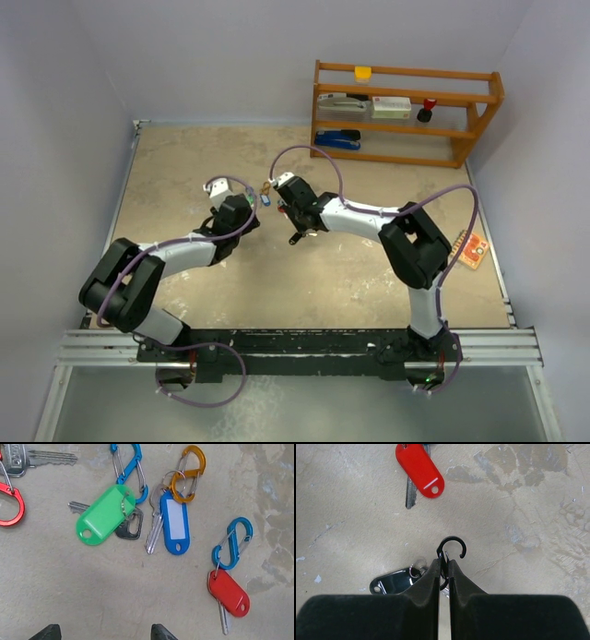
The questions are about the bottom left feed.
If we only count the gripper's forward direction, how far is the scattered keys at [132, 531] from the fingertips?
Around 83 mm forward.
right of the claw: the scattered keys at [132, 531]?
Yes.
